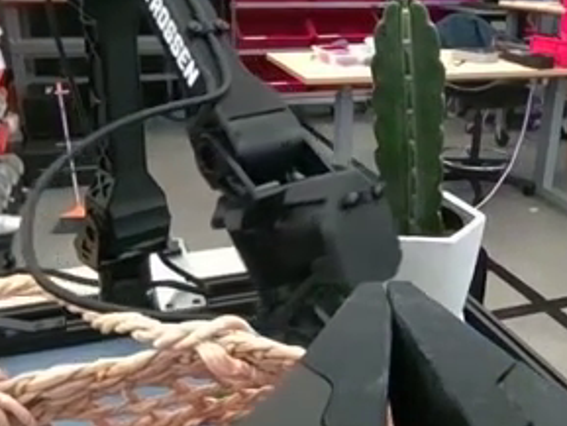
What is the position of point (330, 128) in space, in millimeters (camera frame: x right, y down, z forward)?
(299, -530, 3964)

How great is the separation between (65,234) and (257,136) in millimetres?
2622

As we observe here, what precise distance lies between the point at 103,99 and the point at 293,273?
287 millimetres

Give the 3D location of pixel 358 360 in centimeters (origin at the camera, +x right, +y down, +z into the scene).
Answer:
(0.9, 1.7, 7.5)

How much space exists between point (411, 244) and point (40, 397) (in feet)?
1.237

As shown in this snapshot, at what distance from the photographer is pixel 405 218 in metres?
0.628

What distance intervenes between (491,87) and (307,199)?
9.737ft

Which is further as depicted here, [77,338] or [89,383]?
[77,338]

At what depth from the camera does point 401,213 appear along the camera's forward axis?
63.0cm

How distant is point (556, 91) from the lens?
3.106 m

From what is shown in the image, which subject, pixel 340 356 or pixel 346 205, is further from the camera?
pixel 346 205

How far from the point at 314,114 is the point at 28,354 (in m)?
3.541

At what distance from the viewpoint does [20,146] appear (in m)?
3.599

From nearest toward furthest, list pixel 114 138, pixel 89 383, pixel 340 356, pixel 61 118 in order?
pixel 340 356 < pixel 89 383 < pixel 114 138 < pixel 61 118

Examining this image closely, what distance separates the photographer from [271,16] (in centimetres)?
396.2

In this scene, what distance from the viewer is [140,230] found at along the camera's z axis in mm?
657

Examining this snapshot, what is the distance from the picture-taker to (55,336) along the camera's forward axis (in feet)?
2.204

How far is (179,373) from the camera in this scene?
0.326 meters

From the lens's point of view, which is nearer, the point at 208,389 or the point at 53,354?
the point at 208,389

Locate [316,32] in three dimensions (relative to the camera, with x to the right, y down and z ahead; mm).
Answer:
(224, -1192, 4155)

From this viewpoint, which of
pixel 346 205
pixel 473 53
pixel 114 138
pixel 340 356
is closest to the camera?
pixel 340 356

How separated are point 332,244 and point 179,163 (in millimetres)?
3504

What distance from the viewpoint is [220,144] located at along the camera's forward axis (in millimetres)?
442
